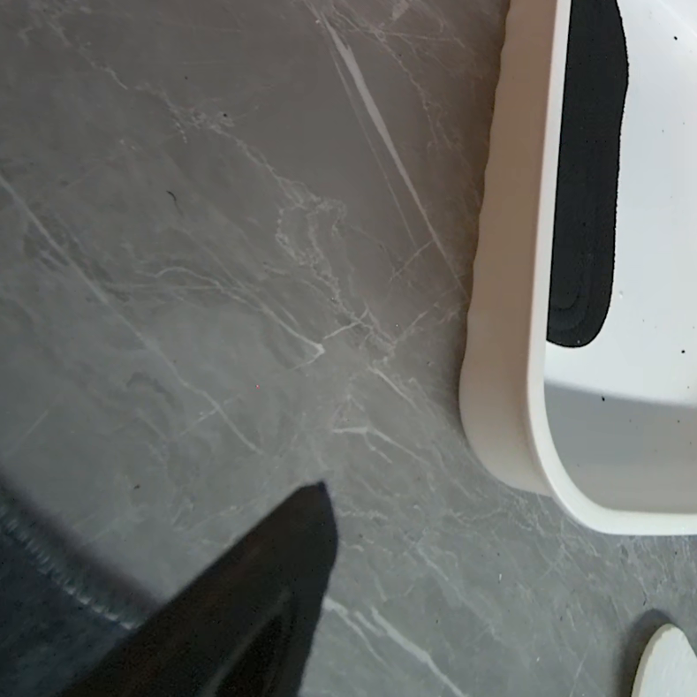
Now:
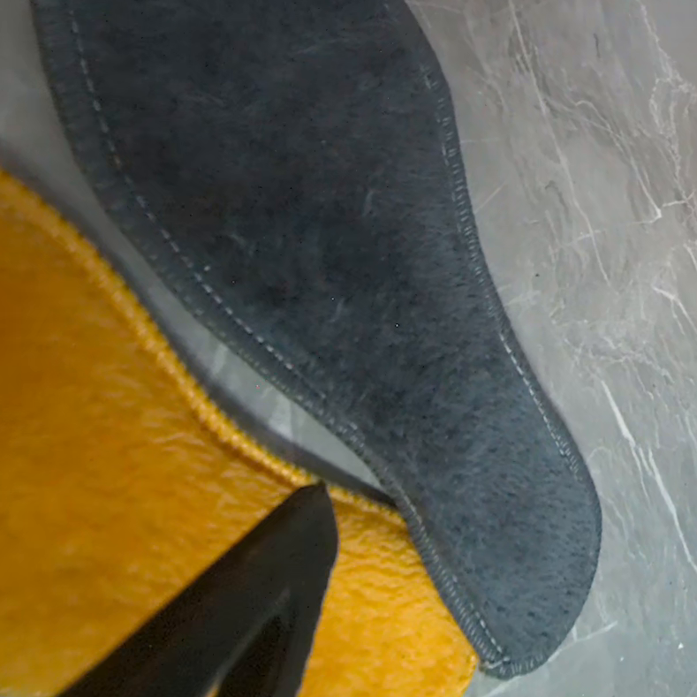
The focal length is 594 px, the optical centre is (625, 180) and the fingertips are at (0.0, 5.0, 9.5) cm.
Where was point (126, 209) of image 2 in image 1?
out of view
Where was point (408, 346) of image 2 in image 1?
out of view
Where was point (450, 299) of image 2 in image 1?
out of view
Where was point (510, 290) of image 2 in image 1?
[94, 521]
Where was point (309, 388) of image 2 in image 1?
out of view
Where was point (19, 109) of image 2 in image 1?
out of view
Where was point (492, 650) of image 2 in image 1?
out of view
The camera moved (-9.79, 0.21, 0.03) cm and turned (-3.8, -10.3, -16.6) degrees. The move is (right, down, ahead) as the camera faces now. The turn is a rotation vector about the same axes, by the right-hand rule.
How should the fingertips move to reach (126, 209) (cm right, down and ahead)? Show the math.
In image 1: out of view, so can't triangulate
Estimated depth ≈ 12.8 cm
Right of the camera = (x - centre x) * depth / focal length = (126 - 625) * 12.8 / 594 = -10.8 cm
Down from the camera = (y - centre y) * depth / focal length = (209 - 180) * 12.8 / 594 = 0.6 cm
Offset = (right, down, depth) - fingertips = (-10.8, 0.6, 12.8) - (0.0, 5.0, 9.5) = (-10.8, -4.4, 3.3) cm
Would the fingertips close on that exact spot? no
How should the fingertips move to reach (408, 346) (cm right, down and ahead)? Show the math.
In image 1: out of view, so can't triangulate
Estimated depth ≈ 16.7 cm
Right of the camera ≈ -6.1 cm
Down from the camera ≈ 4.4 cm
Offset = (right, down, depth) - fingertips = (-6.1, 4.4, 16.7) - (0.0, 5.0, 9.5) = (-6.1, -0.6, 7.2) cm
Would the fingertips close on that exact spot? no
